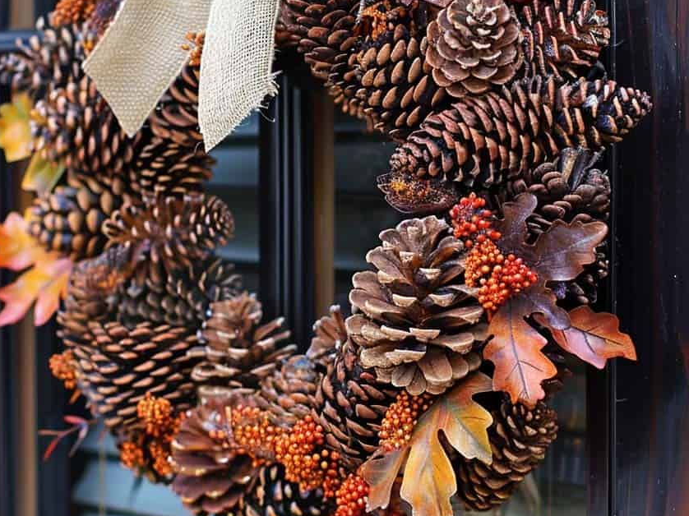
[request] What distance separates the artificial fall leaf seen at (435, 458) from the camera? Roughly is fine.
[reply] It's roughly 33in from the lens.
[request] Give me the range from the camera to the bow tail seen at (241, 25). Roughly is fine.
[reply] 35in.
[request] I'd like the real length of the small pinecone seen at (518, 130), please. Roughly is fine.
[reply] It's 6in long.
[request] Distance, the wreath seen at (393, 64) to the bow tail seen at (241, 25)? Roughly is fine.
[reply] Somewhere around 4in.
